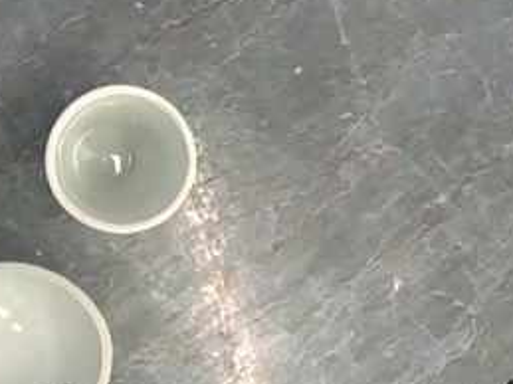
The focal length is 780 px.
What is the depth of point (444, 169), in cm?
32.7
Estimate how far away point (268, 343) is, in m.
0.309
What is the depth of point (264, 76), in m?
0.289
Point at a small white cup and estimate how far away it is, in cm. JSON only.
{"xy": [121, 145], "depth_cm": 26.8}
